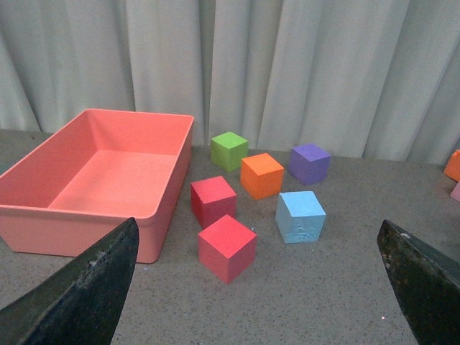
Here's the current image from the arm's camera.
Query: gripper to the block seen at 226,242 move?? left right up down fwd back
In centimeters, please. Round it.
Result: 1 to the left, then 20 down, then 21 forward
